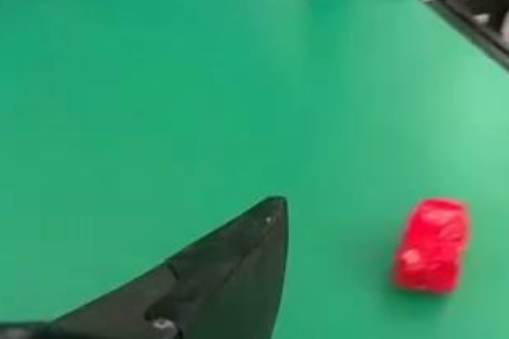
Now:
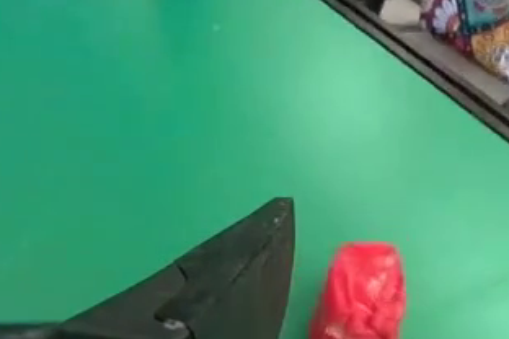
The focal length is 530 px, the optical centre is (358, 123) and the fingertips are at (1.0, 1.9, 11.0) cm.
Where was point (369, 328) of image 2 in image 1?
[436, 259]
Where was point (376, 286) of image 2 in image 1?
[444, 230]
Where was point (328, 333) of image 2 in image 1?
[404, 259]
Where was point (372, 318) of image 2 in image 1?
[439, 252]
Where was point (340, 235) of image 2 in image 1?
[423, 194]
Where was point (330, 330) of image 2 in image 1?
[406, 257]
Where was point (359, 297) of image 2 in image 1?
[430, 236]
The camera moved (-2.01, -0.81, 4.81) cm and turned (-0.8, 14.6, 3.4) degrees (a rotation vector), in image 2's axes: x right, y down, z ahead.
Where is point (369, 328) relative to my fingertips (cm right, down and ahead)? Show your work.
Match in image 1: (436, 259)
Lens distortion: small
With the camera's turn undone = (436, 259) rotated by (0.8, -14.6, -3.4) degrees = (308, 249)
Parallax in y = 249 - 328 = -79 px
Pixels from centre = 249 - 123 = 126 px
Depth = (focal length * move down - pixels from centre * move ahead) / parallax = (530 * (-0.81) - 126 * 4.81) / (-79) = (-429.3 - 606.06) / (-79) = -1035.36 / (-79) = 13.1 cm
Right of the camera = (x - centre x) * depth / focal length = (369 - 358) * 13.1 / 530 = 0.3 cm
Down from the camera = (y - centre y) * depth / focal length = (328 - 123) * 13.1 / 530 = 5.1 cm
Offset = (right, down, depth) - fingertips = (0.3, 5.1, 13.1) - (1.0, 1.9, 11.0) = (-0.7, 3.2, 2.1) cm
Is that point where the fingertips would close? no
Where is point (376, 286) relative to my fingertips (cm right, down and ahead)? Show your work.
Match in image 1: (444, 230)
Lens distortion: small
With the camera's turn undone = (444, 230) rotated by (0.8, -14.6, -3.4) degrees = (314, 220)
Parallax in y = 220 - 286 = -66 px
Pixels from centre = 220 - 123 = 97 px
Depth = (focal length * move down - pixels from centre * move ahead) / parallax = (530 * (-0.81) - 97 * 4.81) / (-66) = (-429.3 - 466.57) / (-66) = -895.87 / (-66) = 13.6 cm
Right of the camera = (x - centre x) * depth / focal length = (376 - 358) * 13.6 / 530 = 0.5 cm
Down from the camera = (y - centre y) * depth / focal length = (286 - 123) * 13.6 / 530 = 4.2 cm
Offset = (right, down, depth) - fingertips = (0.5, 4.2, 13.6) - (1.0, 1.9, 11.0) = (-0.5, 2.3, 2.6) cm
Is that point where the fingertips would close? no
